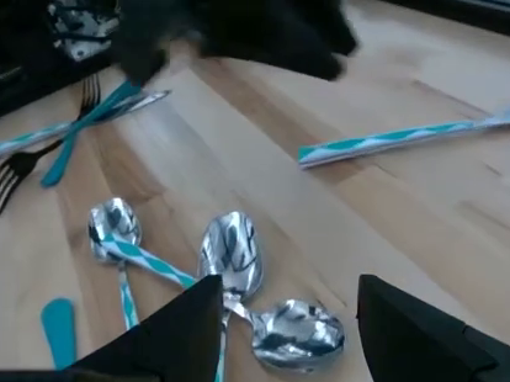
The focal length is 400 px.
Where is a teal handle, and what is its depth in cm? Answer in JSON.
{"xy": [58, 309], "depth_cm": 25.1}
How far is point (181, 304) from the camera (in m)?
0.08
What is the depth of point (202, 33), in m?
0.21
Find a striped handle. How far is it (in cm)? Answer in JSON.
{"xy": [315, 154], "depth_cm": 28.2}
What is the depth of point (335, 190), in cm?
26.8
